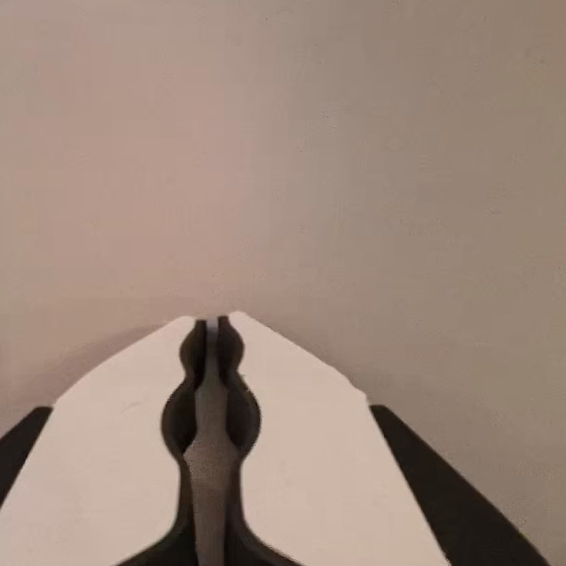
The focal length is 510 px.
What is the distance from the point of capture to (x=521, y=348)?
13.5cm

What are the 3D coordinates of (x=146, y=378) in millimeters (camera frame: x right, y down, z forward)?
(-27, 20, 97)

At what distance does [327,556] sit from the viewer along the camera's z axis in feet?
0.210

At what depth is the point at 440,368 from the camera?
0.445ft

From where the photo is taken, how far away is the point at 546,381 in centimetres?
13.2

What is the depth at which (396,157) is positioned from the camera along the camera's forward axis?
0.148 m

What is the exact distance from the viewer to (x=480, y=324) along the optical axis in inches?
5.39

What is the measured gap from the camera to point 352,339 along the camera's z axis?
140 mm

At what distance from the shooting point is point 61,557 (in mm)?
59

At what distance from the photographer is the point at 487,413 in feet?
0.434
